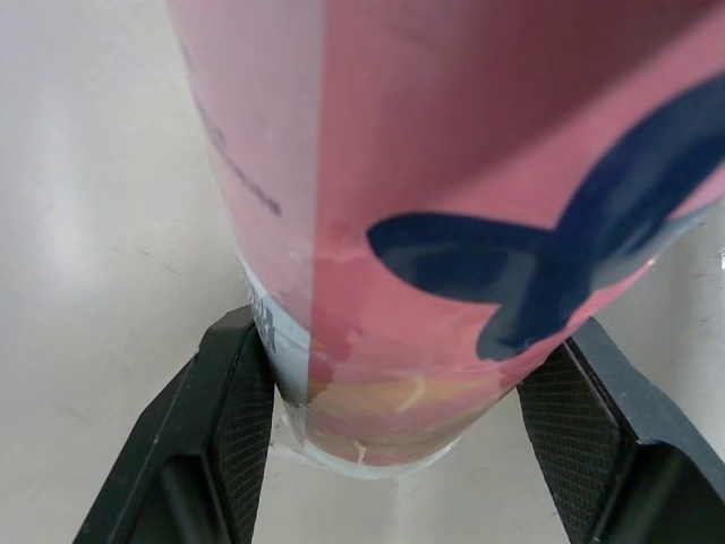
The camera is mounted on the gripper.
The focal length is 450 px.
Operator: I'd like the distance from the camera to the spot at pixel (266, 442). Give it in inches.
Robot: It's roughly 3.2 in from the lens.
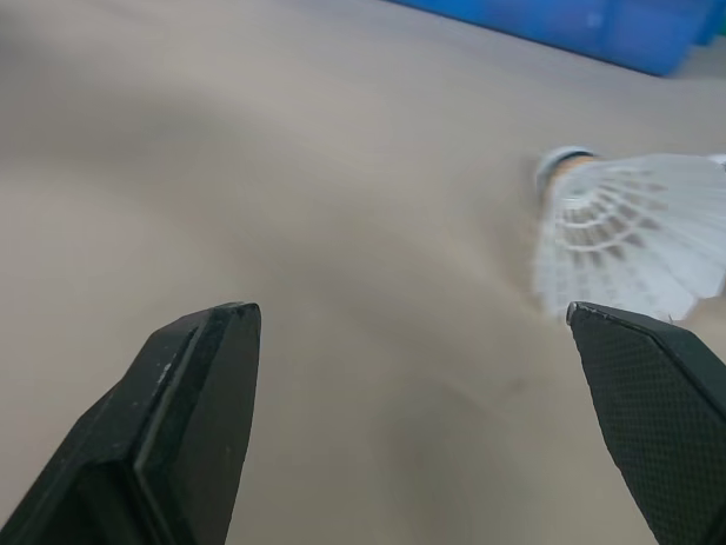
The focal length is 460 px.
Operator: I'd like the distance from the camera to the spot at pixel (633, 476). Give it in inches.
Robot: It's roughly 3.0 in from the lens.
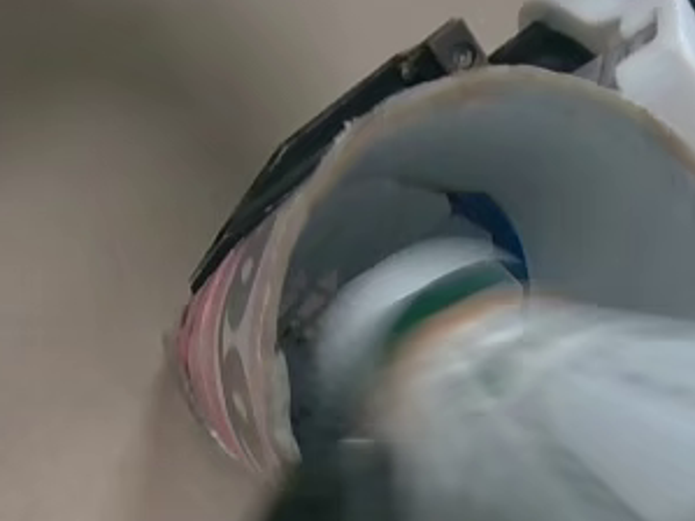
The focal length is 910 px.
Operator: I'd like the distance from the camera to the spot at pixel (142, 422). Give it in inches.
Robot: It's roughly 8.6 in from the lens.
